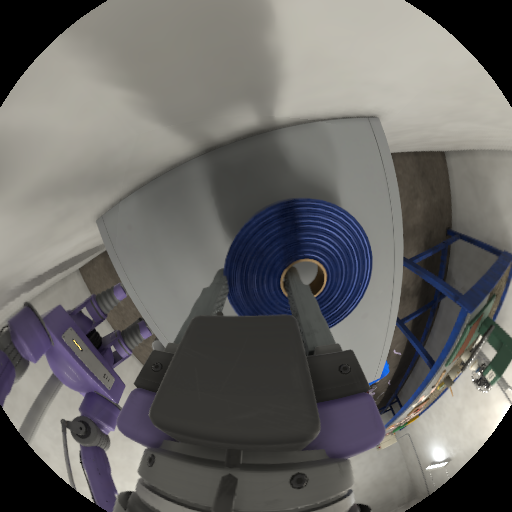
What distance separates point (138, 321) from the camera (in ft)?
2.149

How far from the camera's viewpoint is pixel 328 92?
3.81 inches

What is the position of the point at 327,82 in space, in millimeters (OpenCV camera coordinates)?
(54, -130, 80)

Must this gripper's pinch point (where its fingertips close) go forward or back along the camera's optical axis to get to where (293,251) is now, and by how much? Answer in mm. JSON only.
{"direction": "back", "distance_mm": 26}

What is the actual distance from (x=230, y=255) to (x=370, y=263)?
0.422ft

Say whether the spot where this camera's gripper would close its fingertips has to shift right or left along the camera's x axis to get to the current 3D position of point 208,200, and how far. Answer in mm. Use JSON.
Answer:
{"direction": "left", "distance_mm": 59}

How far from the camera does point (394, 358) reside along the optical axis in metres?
1.366

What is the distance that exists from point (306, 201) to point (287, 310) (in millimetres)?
99

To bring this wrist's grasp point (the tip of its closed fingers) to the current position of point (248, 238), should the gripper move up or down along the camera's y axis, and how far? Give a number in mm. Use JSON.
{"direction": "up", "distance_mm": 32}

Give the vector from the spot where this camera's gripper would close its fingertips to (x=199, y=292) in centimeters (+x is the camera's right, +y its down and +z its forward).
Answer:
(-8.3, 3.5, 8.0)

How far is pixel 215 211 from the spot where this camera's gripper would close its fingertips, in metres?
0.097

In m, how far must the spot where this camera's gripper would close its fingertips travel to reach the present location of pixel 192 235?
0.107

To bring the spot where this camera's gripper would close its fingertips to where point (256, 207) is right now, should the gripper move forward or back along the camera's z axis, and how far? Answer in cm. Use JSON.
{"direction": "forward", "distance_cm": 3.8}

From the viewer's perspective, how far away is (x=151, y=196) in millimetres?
201

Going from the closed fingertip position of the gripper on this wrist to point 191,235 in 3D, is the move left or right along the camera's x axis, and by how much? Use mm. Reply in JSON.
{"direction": "left", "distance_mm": 84}

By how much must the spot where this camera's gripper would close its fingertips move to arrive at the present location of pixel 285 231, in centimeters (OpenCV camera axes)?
(2.2, -3.7, -3.2)

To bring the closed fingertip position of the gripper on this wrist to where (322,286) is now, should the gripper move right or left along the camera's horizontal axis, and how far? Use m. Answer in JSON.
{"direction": "right", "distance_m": 0.059}

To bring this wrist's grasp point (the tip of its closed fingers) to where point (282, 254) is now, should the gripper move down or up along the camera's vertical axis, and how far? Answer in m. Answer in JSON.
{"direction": "up", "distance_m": 0.020}

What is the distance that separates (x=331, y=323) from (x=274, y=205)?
13.3cm

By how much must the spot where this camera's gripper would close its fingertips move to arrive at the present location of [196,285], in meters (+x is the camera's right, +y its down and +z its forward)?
(-0.086, 0.024, 0.076)
